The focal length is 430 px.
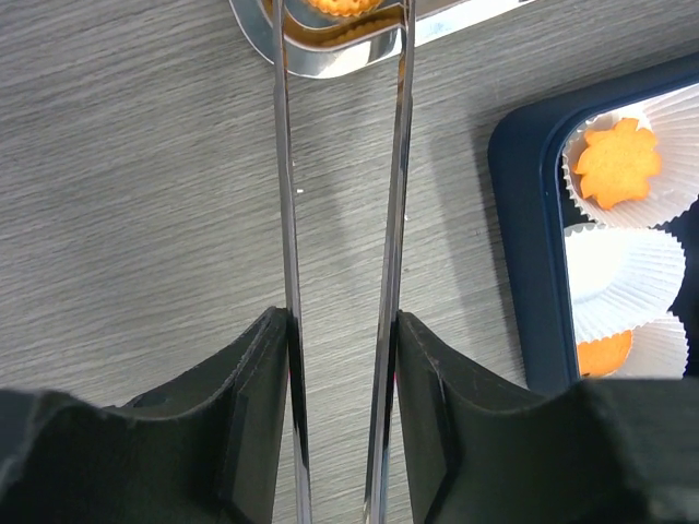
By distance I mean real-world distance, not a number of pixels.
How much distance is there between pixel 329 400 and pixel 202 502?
0.650ft

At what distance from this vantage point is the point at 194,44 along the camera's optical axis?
18.7cm

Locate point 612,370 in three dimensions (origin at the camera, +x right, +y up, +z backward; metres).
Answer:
(0.158, -0.064, -0.257)

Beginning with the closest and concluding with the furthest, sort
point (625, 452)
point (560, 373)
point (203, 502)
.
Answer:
point (625, 452) < point (203, 502) < point (560, 373)

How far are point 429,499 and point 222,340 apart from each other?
0.579 ft

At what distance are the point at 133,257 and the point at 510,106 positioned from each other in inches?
7.96

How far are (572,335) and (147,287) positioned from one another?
206mm

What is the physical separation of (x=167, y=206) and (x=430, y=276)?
5.52 inches

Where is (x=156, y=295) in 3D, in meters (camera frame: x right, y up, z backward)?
(-0.101, -0.016, -0.224)

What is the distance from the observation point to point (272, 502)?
10.7 centimetres

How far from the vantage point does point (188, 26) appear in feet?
0.606

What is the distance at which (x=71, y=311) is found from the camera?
0.729 feet

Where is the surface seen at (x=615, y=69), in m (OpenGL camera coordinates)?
(0.129, 0.095, -0.207)

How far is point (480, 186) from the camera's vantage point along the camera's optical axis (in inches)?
8.69

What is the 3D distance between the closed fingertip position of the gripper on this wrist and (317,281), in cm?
8.2

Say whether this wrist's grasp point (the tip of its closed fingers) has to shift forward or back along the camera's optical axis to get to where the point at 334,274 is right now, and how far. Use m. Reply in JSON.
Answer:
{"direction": "forward", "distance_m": 0.080}

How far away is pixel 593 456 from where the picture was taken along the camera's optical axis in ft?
0.113

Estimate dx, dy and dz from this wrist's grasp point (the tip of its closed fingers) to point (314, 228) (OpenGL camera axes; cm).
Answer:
(-1.5, 3.6, -7.0)

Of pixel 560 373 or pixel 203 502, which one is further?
pixel 560 373

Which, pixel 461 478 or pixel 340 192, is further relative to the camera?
pixel 340 192

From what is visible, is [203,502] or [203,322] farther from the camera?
[203,322]

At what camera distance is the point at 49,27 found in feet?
0.591

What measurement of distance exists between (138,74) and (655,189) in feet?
0.824

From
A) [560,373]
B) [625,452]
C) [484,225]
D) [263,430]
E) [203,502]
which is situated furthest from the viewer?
[484,225]

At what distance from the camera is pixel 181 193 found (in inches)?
8.18

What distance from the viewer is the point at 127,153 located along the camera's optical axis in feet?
0.654

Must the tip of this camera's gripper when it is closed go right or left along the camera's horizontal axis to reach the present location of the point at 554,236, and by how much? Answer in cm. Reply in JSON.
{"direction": "right", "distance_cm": 8.7}
